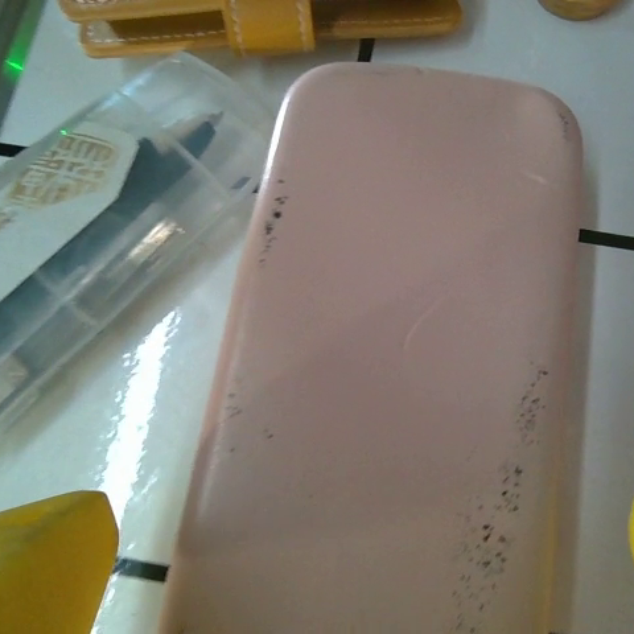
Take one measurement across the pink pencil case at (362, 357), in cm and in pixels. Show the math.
Real size: about 7.3 cm
Endpoints: (222, 343), (565, 379)
Size in pixels = sqrt((565 - 222)^2 + (379 - 343)^2) = 345 px
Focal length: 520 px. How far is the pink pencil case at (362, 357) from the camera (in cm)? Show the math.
Distance from the camera = focal length * real size / size in pixels = 520 * 7.3 / 345 = 11.0 cm
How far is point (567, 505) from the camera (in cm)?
12.4
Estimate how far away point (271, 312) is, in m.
0.110
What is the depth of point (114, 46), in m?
0.139
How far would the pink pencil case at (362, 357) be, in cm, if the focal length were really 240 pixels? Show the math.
Distance from the camera = focal length * real size / size in pixels = 240 * 7.3 / 345 = 5.1 cm
